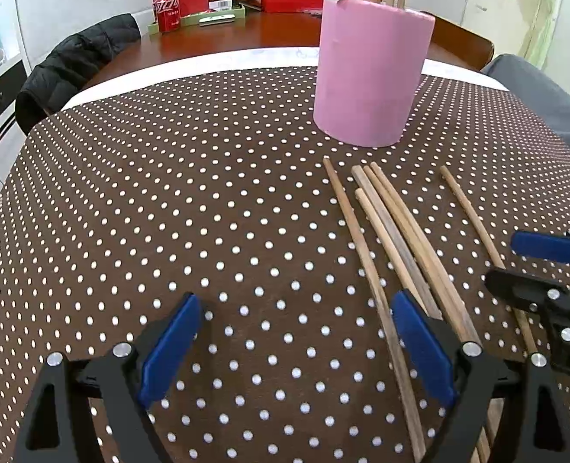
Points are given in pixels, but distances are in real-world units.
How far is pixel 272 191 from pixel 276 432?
128 mm

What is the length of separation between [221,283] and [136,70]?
0.38 m

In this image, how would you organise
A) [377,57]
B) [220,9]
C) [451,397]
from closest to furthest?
1. [451,397]
2. [377,57]
3. [220,9]

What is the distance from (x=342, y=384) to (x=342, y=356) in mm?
13

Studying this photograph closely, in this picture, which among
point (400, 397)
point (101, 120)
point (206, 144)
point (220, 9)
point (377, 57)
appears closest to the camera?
point (400, 397)

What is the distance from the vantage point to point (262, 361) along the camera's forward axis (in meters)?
0.11

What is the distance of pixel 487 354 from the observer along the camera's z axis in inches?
2.38

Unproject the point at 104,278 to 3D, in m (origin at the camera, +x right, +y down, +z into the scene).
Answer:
(-0.099, 0.027, 0.121)

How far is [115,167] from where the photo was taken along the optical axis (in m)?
0.17

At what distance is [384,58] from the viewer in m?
0.13

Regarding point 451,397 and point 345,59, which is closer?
point 451,397

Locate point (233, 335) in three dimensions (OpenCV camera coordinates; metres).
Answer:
(-0.023, 0.047, 0.112)

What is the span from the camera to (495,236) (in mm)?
137

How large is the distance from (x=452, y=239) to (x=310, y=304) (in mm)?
96

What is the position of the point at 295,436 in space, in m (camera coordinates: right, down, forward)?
(0.003, 0.085, 0.087)

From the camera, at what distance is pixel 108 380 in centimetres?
5.4

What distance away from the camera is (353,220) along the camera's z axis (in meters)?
0.15

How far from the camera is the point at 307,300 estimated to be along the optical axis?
0.12 meters

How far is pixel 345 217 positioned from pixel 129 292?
0.12 meters

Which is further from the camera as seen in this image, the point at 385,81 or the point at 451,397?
the point at 385,81

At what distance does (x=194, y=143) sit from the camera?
0.18 metres

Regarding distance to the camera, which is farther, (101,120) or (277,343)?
(101,120)

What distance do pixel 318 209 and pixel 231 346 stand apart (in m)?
0.09
